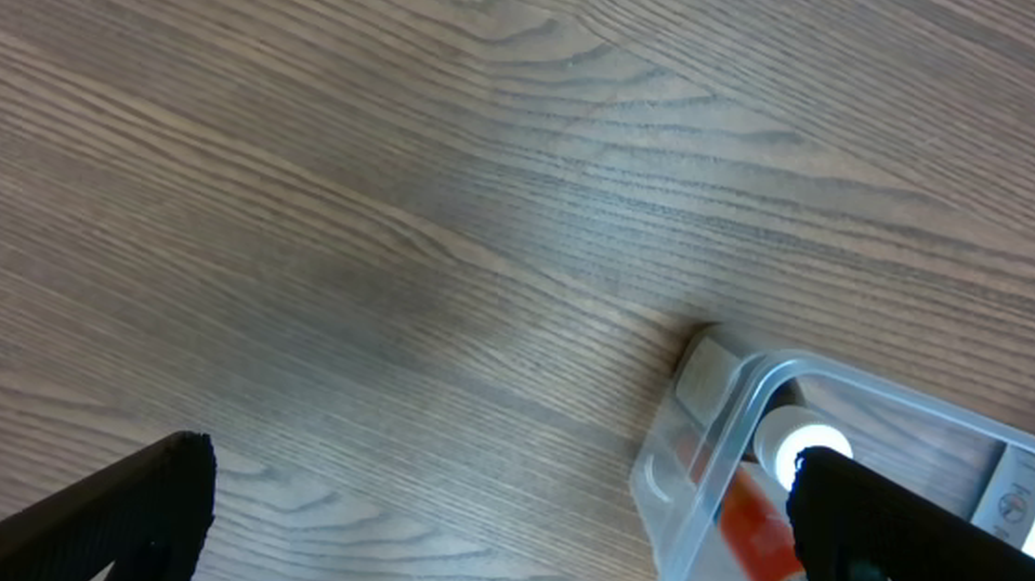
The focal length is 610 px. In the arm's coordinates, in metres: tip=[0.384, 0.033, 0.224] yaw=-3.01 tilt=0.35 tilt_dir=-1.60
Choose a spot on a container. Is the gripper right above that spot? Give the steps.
Container: pixel (926, 440)
Where the gripper would land: (475, 269)
Gap right in the image ≈ 0.263 m
Gap up in the image ≈ -0.100 m
Image right, in the arm's axes = (cos(yaw), sin(yaw)) = (cos(-3.01), sin(-3.01)) = (-0.991, -0.131)
Image up, in the arm's axes = (-sin(yaw), cos(yaw)) = (0.131, -0.991)
Move = gap right × image right + gap up × image up = 0.263 × (-0.991, -0.131) + (-0.100) × (0.131, -0.991) = (-0.274, 0.065) m
Target = tip + move = (0.384, 0.033) + (-0.274, 0.065) = (0.110, 0.098) m
Distance to move = √((-0.274)² + 0.065²) = 0.282 m
Lined up (within 0.02 m)? 0.282 ≥ 0.02, so no
